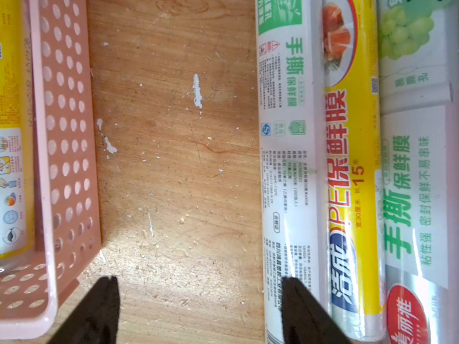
From the end effector's own viewpoint, up or down to point at the pink basket seen at <8, 306>? I'd say down.
Gripper needs to go left or right to reach the pink basket seen at <8, 306>? From what I can see, left.
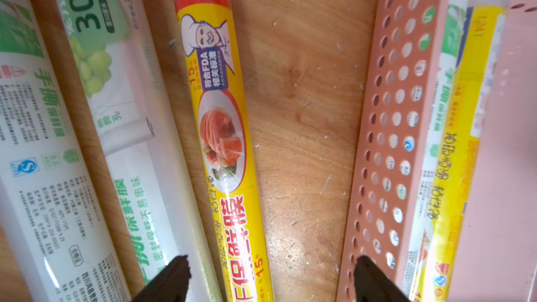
From the end effector's own viewpoint, up or down to point at the shallow pink perforated plastic basket seen at <509, 299>? I'd say down.
Gripper needs to go left or right to reach the shallow pink perforated plastic basket seen at <509, 299>? From what I can see, right.
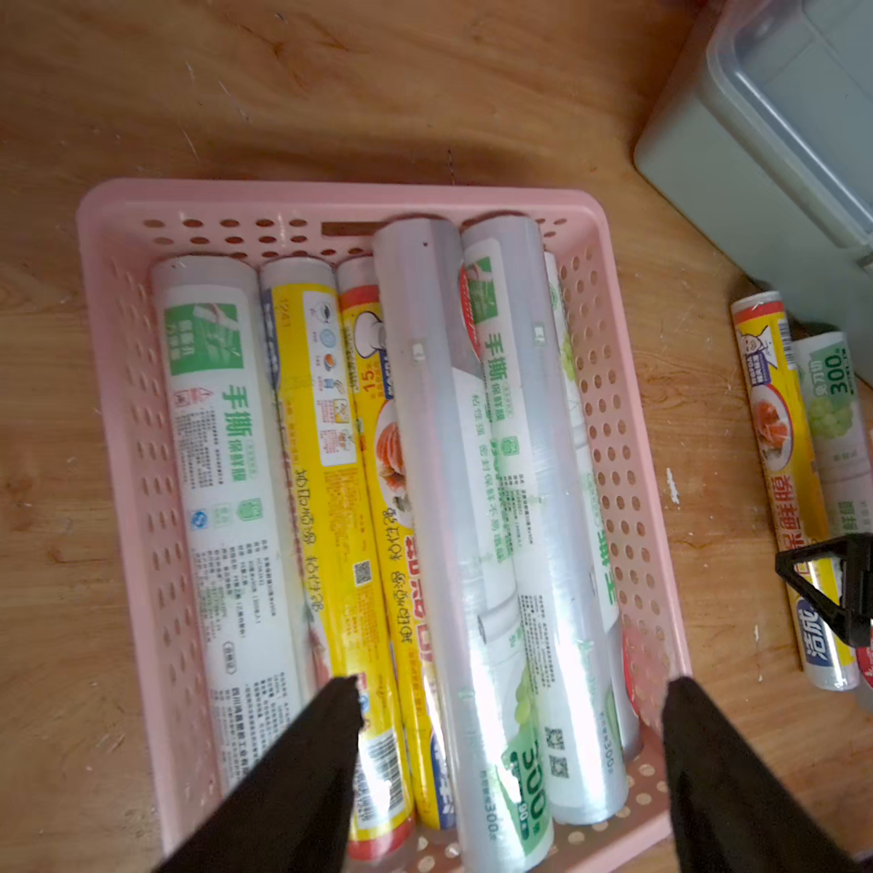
From the end effector's own viewpoint, up or down to point at the shallow pink perforated plastic basket seen at <145, 220>? I'd say up.
Gripper needs to go left or right to reach the shallow pink perforated plastic basket seen at <145, 220>? From what I can see, left.
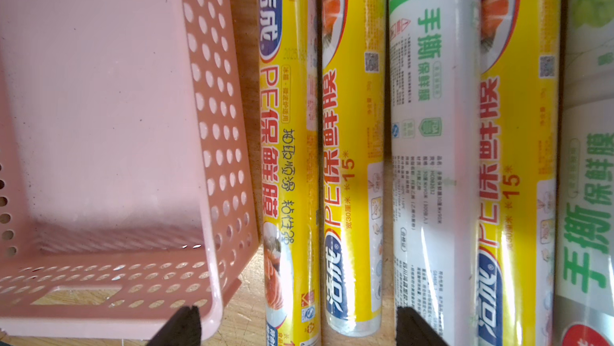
Gripper needs to go left or right to reach the pink basket seen at <91, 185>? From what I can see, left.
